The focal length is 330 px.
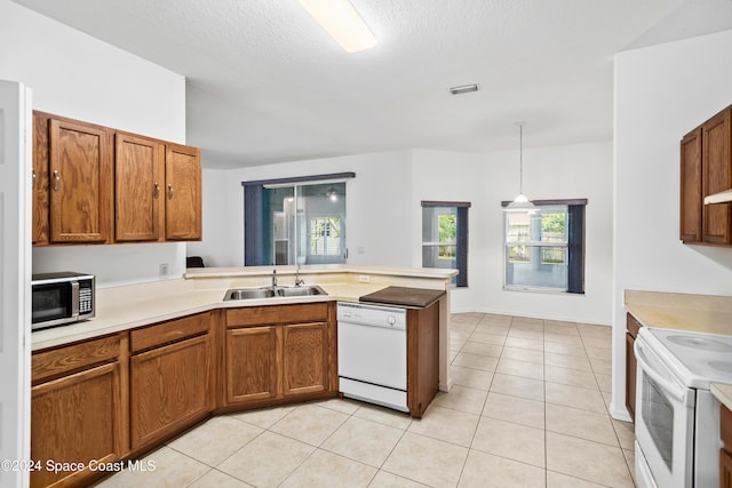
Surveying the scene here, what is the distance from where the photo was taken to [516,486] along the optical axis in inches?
72.4

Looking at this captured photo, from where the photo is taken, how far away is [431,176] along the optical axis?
543cm

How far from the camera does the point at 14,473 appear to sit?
137cm

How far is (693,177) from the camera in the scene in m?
2.10

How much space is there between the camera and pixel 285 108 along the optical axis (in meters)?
3.61

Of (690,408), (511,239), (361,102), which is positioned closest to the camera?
(690,408)

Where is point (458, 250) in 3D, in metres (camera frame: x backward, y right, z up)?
(-5.69, 1.57, -0.12)

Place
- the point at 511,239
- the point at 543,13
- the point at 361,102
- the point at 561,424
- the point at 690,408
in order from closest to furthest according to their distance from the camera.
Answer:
the point at 690,408 → the point at 543,13 → the point at 561,424 → the point at 361,102 → the point at 511,239

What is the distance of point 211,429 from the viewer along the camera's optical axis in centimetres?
237

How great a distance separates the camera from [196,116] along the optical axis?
383 centimetres

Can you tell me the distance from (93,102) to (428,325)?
2879 mm

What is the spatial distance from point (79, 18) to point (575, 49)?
10.9 feet

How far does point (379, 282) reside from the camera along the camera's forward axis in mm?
3230

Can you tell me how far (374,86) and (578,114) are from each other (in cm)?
243

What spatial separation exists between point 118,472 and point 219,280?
4.91ft

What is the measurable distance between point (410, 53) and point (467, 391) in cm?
281

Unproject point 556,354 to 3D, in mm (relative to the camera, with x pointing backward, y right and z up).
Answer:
(-3793, 2158, -1257)

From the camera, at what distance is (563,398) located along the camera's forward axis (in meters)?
2.82

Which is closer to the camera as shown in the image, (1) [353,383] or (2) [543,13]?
(2) [543,13]

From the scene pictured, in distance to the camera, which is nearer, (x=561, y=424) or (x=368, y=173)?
(x=561, y=424)

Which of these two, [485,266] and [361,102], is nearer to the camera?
[361,102]

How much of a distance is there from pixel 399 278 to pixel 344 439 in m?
1.39

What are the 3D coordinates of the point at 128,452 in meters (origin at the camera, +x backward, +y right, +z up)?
(-1.96, -1.39, -1.22)
